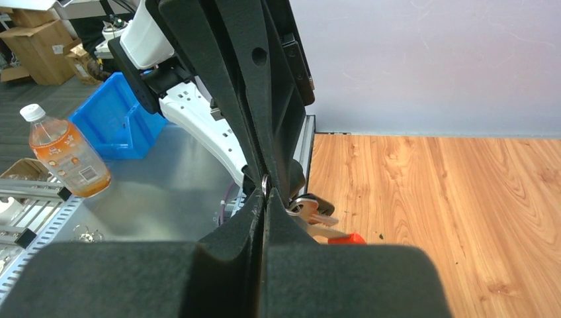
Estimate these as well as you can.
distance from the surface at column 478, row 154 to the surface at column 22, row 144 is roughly 294.3 cm
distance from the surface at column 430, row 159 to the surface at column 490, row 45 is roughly 23.7 cm
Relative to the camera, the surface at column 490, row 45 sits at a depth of 52.9 cm.
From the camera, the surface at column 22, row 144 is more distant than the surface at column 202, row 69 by 208.2 cm.
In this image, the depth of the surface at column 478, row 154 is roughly 56.6 cm.
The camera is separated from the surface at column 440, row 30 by 52.7 cm.
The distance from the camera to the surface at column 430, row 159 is 57.2 cm.
